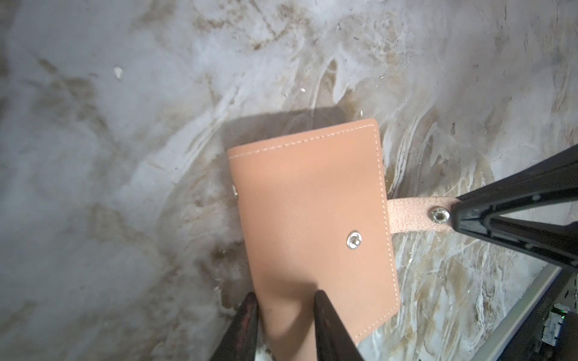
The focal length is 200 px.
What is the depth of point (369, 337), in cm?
12.9
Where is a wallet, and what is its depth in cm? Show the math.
Position in the image: (320, 217)
Opposite edges: (331, 126), (373, 330)
Size in pixels = sqrt((373 - 331)**2 + (330 - 126)**2) = 208 px
True size ~ 9.9 cm
Depth = focal length * true size / size in pixels = 200 * 9.9 / 208 = 9.5 cm
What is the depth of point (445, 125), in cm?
15.3
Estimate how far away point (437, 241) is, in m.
0.155
